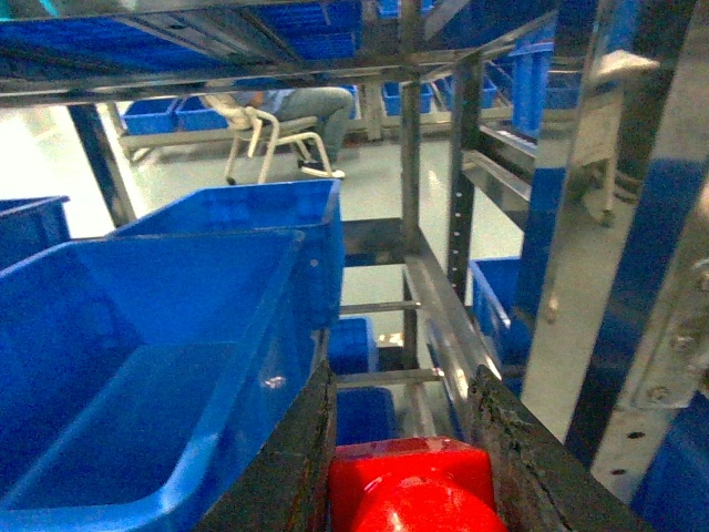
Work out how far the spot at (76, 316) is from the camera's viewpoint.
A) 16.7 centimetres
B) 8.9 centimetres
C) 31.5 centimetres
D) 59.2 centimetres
D)
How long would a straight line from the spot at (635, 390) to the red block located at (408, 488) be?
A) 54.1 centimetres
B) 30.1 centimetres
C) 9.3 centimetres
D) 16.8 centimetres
B)
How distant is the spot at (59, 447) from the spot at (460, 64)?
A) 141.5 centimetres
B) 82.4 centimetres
B)
